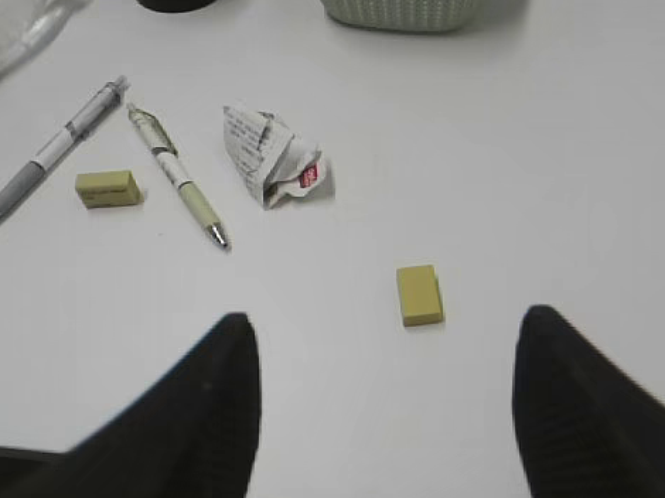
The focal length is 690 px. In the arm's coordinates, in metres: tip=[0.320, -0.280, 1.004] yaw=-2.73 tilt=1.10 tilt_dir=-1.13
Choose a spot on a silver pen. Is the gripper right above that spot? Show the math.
Silver pen: at (77, 130)
Going straight down, the gripper lands: below the image
Error right in the image: about -0.214 m
Error up in the image: about 0.283 m
Image right, in the arm's axes = (cos(yaw), sin(yaw)) = (cos(-2.73), sin(-2.73)) = (-0.916, -0.400)
Image up, in the arm's axes = (-sin(yaw), cos(yaw)) = (0.400, -0.916)
Move = error right * image right + error up * image up = -0.214 * (-0.916, -0.400) + 0.283 * (0.400, -0.916) = (0.309, -0.174) m
Goal = tip + move = (0.320, -0.280) + (0.309, -0.174) = (0.629, -0.454) m
Length of the move = sqrt(0.309^2 + (-0.174)^2) = 0.355 m
Lined up (within 0.02 m)? 0.355 >= 0.02, so no
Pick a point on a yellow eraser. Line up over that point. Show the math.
Yellow eraser: at (416, 280)
Going straight down, the gripper lands: below the image
Error right in the image: about 0.008 m
Error up in the image: about 0.156 m
Image right, in the arm's axes = (cos(yaw), sin(yaw)) = (cos(-2.73), sin(-2.73)) = (-0.916, -0.400)
Image up, in the arm's axes = (-sin(yaw), cos(yaw)) = (0.400, -0.916)
Move = error right * image right + error up * image up = 0.008 * (-0.916, -0.400) + 0.156 * (0.400, -0.916) = (0.055, -0.146) m
Goal = tip + move = (0.320, -0.280) + (0.055, -0.146) = (0.375, -0.426) m
Length of the move = sqrt(0.055^2 + (-0.146)^2) = 0.156 m
Lined up before the move (within 0.02 m)? 0.156 >= 0.02, so no
